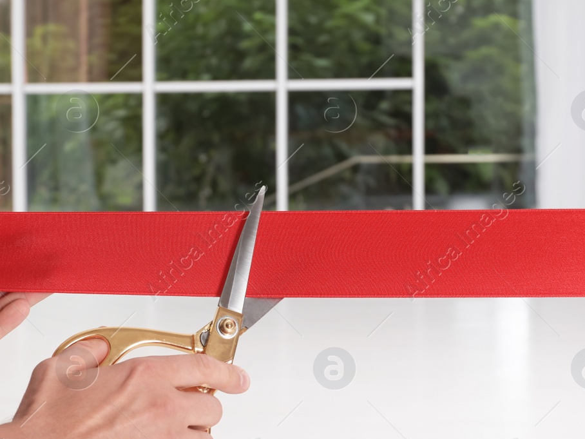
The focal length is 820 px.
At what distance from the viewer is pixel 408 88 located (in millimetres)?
6392

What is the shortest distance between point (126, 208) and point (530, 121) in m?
3.17

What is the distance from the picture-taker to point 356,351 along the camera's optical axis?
2.98 meters

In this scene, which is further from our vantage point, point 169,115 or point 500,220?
point 169,115

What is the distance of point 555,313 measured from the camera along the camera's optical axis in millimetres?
4079

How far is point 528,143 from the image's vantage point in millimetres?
6558

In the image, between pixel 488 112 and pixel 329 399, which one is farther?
pixel 488 112

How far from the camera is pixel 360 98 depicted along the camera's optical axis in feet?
21.0

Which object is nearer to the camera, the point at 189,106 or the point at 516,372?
the point at 516,372

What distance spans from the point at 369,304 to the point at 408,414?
7.95ft

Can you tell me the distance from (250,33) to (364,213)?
572 cm

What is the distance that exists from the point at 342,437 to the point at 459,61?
507 centimetres

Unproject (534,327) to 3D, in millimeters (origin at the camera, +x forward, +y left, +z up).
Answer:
(3544, -1001, -450)

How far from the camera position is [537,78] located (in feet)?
20.7

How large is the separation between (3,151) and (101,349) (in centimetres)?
589

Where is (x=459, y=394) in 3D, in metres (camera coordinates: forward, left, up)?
(2.30, -0.45, -0.48)

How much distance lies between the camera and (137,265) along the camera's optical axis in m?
0.88

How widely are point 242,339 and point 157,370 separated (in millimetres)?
2472

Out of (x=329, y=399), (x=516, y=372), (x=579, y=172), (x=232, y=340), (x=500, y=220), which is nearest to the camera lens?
(x=232, y=340)

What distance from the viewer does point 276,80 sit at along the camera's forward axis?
629cm

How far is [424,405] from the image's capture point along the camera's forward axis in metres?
2.16

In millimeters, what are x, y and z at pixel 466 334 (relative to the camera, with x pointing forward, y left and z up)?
(3330, -683, -457)

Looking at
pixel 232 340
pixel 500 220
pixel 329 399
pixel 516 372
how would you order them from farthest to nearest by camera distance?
pixel 516 372, pixel 329 399, pixel 500 220, pixel 232 340
